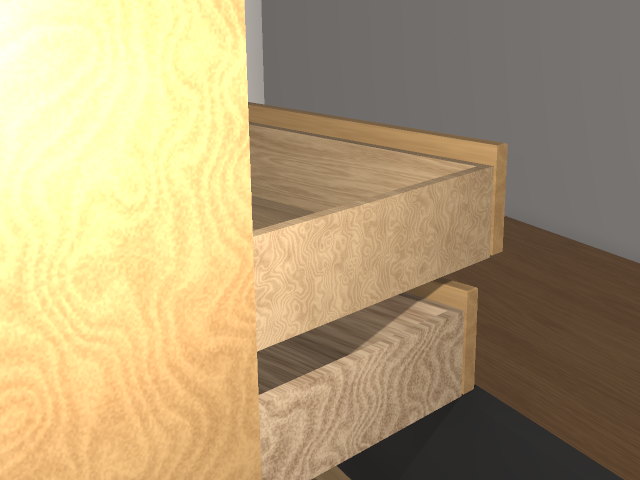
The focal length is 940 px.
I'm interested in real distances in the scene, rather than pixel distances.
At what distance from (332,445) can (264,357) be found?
160 millimetres

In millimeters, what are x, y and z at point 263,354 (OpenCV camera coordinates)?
(-43, 87, 717)

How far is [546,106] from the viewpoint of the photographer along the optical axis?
369.9cm

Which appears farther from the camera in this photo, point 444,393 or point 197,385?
point 444,393

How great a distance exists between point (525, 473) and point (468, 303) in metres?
0.115

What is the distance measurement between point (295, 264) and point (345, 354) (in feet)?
0.729

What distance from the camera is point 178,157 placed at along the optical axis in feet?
1.333

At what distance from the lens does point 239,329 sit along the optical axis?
45.4 centimetres

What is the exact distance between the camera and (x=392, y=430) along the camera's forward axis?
0.603m

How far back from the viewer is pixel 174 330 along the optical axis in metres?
0.425

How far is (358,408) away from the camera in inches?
22.57

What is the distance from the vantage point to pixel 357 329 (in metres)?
0.701

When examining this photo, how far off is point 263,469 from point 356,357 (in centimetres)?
8.9

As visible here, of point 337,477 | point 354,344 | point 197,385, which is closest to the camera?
point 197,385

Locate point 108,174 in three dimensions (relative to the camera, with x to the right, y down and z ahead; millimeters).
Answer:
(-86, -27, 383)

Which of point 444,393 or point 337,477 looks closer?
point 444,393

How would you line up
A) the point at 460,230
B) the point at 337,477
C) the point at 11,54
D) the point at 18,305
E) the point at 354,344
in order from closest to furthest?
the point at 11,54 → the point at 18,305 → the point at 460,230 → the point at 354,344 → the point at 337,477

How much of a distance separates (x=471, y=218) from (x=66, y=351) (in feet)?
1.031

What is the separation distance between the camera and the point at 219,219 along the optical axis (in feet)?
1.411

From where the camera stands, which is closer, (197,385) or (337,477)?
(197,385)

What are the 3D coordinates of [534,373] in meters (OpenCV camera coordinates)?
(0.583, 0.363, 2.561)

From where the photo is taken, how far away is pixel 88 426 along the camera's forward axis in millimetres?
401

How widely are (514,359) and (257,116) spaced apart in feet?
6.591
